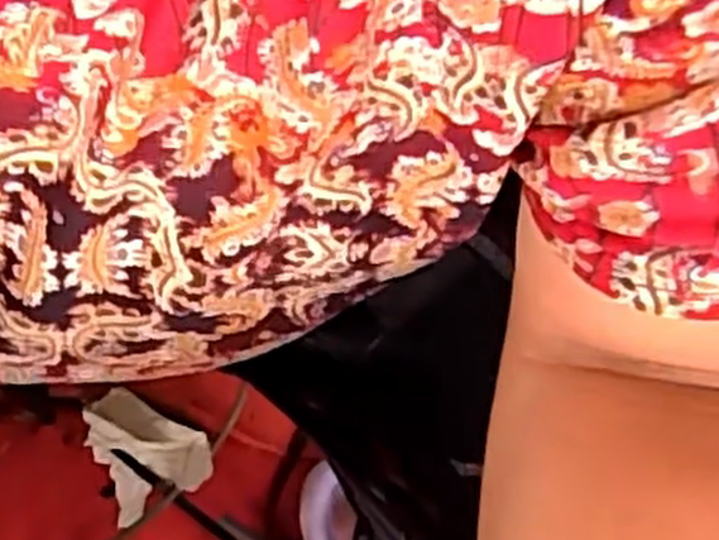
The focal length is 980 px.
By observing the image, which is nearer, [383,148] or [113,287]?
[383,148]

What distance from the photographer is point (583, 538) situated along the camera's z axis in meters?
0.255

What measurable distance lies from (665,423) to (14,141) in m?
0.192

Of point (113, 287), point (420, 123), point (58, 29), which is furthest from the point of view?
point (113, 287)

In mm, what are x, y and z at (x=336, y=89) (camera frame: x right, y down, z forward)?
(-6, -44, 237)

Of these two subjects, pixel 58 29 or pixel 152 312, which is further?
pixel 152 312

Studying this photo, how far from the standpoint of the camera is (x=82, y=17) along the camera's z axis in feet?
0.757

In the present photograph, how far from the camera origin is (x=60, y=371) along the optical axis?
0.358 m

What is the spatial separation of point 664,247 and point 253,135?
0.346ft

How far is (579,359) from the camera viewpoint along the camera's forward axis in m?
0.288

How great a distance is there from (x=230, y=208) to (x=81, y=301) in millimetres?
83

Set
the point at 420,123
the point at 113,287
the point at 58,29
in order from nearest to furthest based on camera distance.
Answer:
1. the point at 58,29
2. the point at 420,123
3. the point at 113,287

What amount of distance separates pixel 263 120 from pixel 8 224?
10.4 cm

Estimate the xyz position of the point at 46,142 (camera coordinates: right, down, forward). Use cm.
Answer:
(-9.1, -3.7, 27.4)

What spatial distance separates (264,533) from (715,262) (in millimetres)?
588

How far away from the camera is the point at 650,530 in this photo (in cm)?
24.6

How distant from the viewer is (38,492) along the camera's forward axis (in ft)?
2.514

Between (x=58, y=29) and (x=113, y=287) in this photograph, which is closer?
(x=58, y=29)

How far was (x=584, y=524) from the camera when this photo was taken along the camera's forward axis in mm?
256

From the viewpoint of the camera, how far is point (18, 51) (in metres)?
0.245

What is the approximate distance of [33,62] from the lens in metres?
0.247

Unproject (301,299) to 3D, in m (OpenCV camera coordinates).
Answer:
(-0.021, 0.010, 0.340)

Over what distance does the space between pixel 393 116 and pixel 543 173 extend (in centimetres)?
4.3
